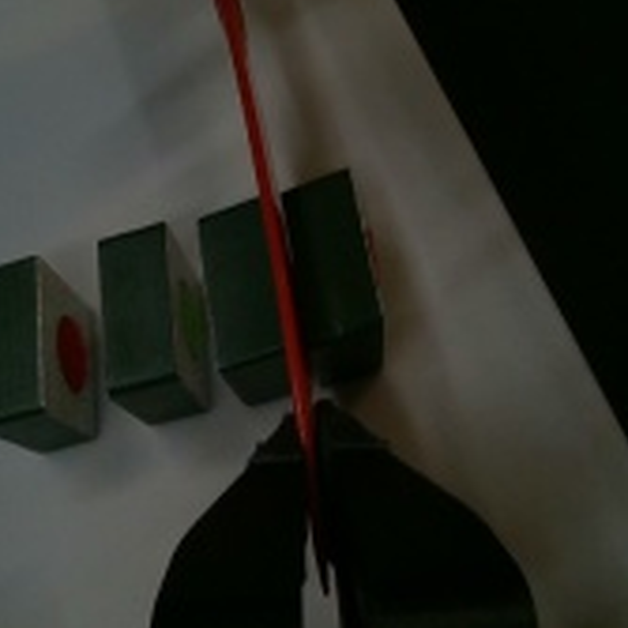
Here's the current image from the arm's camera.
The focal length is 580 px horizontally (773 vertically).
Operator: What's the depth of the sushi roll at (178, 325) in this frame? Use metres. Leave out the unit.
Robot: 0.152
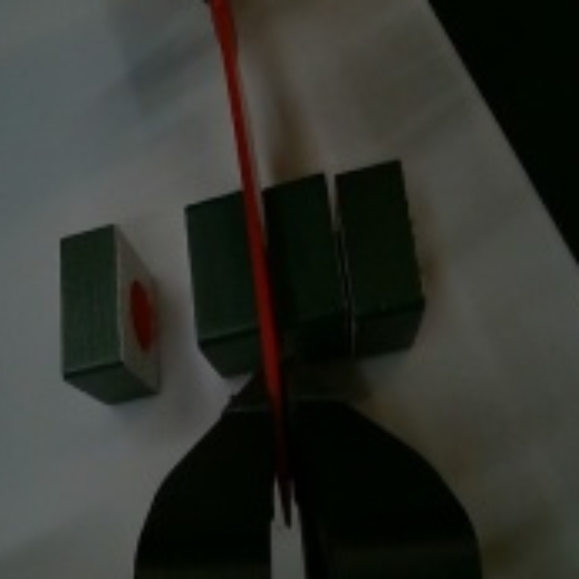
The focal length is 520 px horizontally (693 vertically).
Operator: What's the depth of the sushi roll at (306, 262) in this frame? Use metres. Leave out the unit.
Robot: 0.149
